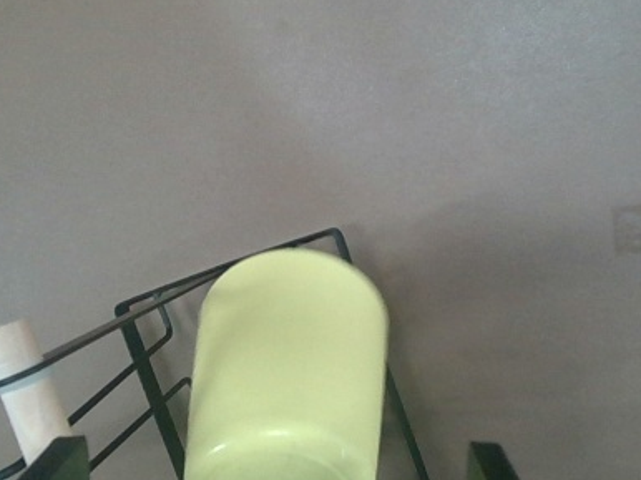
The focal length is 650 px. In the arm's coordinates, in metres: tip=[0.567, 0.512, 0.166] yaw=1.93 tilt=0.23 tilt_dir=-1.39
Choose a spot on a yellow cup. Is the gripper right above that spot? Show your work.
Yellow cup: pixel (286, 397)
Spot straight below the gripper: (287, 450)
Gap right in the picture ≈ -0.003 m
Gap up in the picture ≈ 0.012 m
Picture right, in the arm's axes = (cos(yaw), sin(yaw)) = (cos(1.93), sin(1.93)) = (-0.352, 0.936)
Picture up, in the arm's axes = (-sin(yaw), cos(yaw)) = (-0.936, -0.352)
Move = gap right × picture right + gap up × picture up = -0.003 × (-0.352, 0.936) + 0.012 × (-0.936, -0.352) = (-0.010, -0.007) m
Goal = tip + move = (0.567, 0.512) + (-0.010, -0.007) = (0.557, 0.505) m
Distance to move = √((-0.010)² + (-0.007)²) = 0.012 m
Lined up (within 0.02 m)? 0.012 < 0.02, so yes
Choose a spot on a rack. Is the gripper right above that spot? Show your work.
Rack: pixel (150, 306)
Spot straight below the gripper: (287, 450)
Gap right in the picture ≈ -0.116 m
Gap up in the picture ≈ 0.005 m
Picture right, in the arm's axes = (cos(yaw), sin(yaw)) = (cos(1.93), sin(1.93)) = (-0.352, 0.936)
Picture up, in the arm's axes = (-sin(yaw), cos(yaw)) = (-0.936, -0.352)
Move = gap right × picture right + gap up × picture up = -0.116 × (-0.352, 0.936) + 0.005 × (-0.936, -0.352) = (0.036, -0.110) m
Goal = tip + move = (0.567, 0.512) + (0.036, -0.110) = (0.603, 0.402) m
Distance to move = √(0.036² + (-0.110)²) = 0.116 m
Lined up (within 0.02 m)? 0.116 ≥ 0.02, so no
